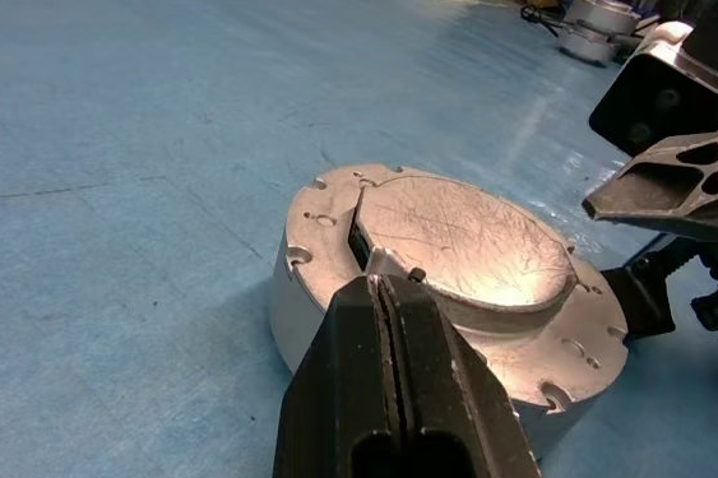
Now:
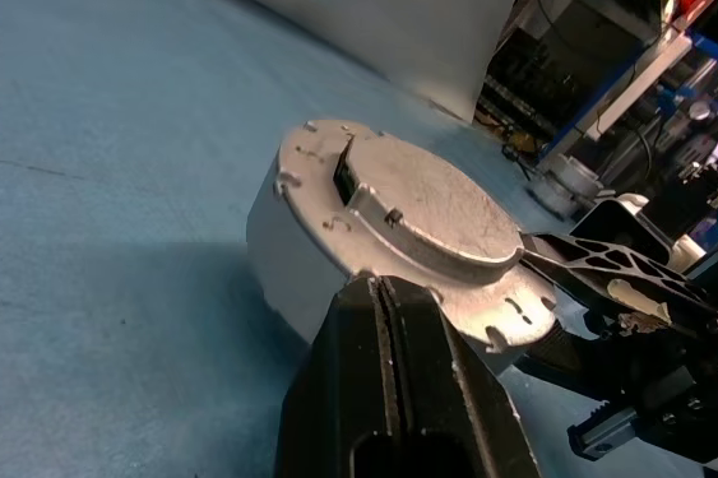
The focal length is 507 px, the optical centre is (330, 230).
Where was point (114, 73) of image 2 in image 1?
[92, 78]
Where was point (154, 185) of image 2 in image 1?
[156, 171]
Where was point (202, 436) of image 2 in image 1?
[251, 380]
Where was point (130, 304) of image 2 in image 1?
[159, 285]
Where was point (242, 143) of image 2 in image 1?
[234, 102]
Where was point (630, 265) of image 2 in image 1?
moved
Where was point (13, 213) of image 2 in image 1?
[33, 238]
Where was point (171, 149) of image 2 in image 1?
[165, 132]
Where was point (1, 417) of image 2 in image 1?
[70, 410]
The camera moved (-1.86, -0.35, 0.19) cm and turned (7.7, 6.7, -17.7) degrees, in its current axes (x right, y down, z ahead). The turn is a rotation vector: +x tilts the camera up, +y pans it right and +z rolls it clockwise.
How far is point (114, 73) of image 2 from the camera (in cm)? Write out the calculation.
Same point in image 1: (92, 78)
Lens distortion: small
Without the rotation = (92, 78) rotated by (-7.7, -6.7, 17.7) degrees = (77, 68)
Shift in x = 77 - 114 = -37 px
Pixels from centre = 77 - 330 = -253 px
Depth = (focal length · move right - pixels from centre · move ahead) / shift = (507 · (-1.86) - (-253) · 0.19) / (-37) = (-943.02 - (-48.07)) / (-37) = -894.95 / (-37) = 24.2 cm
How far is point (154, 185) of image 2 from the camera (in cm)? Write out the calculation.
Same point in image 1: (156, 171)
Lens distortion: small
Without the rotation = (156, 171) rotated by (-7.7, -6.7, 17.7) degrees = (108, 176)
Shift in x = 108 - 154 = -46 px
Pixels from centre = 108 - 330 = -222 px
Depth = (focal length · move right - pixels from centre · move ahead) / shift = (507 · (-1.86) - (-222) · 0.19) / (-46) = (-943.02 - (-42.18)) / (-46) = -900.84 / (-46) = 19.6 cm
